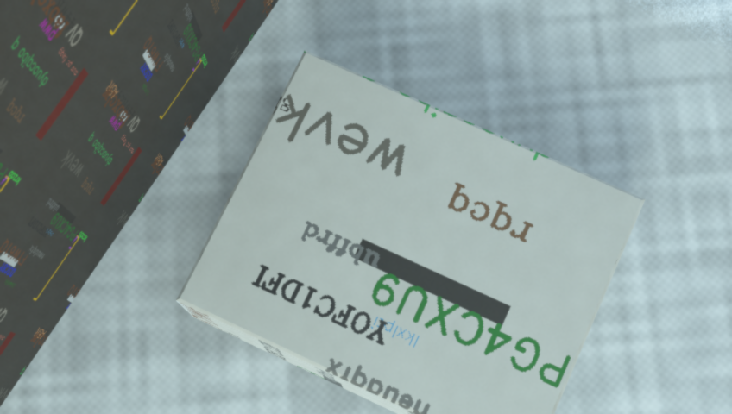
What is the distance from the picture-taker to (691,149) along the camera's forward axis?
0.308m

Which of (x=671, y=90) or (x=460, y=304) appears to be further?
(x=671, y=90)

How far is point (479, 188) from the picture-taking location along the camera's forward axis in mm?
277

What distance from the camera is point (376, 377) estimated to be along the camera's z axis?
266mm

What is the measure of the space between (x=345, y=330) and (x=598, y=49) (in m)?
0.111

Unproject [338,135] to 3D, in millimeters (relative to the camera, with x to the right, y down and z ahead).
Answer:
(-7, -18, 281)

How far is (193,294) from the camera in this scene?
271mm

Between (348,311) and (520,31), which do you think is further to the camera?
(520,31)

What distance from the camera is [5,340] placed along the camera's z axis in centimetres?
27.1

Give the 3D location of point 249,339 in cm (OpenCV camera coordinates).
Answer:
(-2.9, 3.3, 28.1)

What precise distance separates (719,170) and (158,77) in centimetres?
15.1

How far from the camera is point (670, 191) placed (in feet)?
1.002

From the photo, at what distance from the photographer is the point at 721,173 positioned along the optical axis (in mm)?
307

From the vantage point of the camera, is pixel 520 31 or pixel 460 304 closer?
pixel 460 304

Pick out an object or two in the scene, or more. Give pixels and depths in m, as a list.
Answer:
- box (409, 252): 0.273 m

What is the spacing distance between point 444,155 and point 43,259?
99 mm

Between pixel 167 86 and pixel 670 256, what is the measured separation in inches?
5.43

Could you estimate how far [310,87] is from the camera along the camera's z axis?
0.284 m
